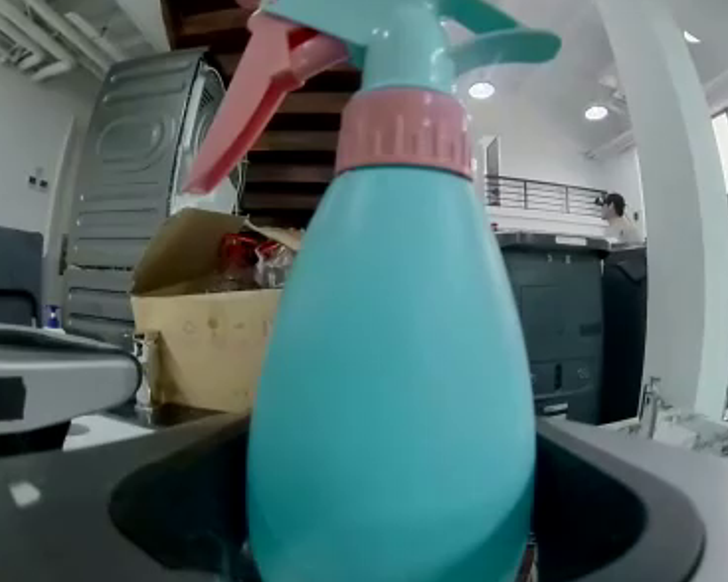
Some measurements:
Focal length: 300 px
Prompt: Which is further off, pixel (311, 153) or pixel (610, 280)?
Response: Pixel (311, 153)

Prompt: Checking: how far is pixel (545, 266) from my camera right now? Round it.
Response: Roughly 89 cm

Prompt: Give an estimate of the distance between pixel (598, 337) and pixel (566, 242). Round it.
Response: Roughly 39 cm

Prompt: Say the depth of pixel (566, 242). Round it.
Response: Roughly 84 cm

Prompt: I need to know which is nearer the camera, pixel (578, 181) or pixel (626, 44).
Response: Pixel (626, 44)

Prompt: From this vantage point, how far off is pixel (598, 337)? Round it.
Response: Roughly 90 cm

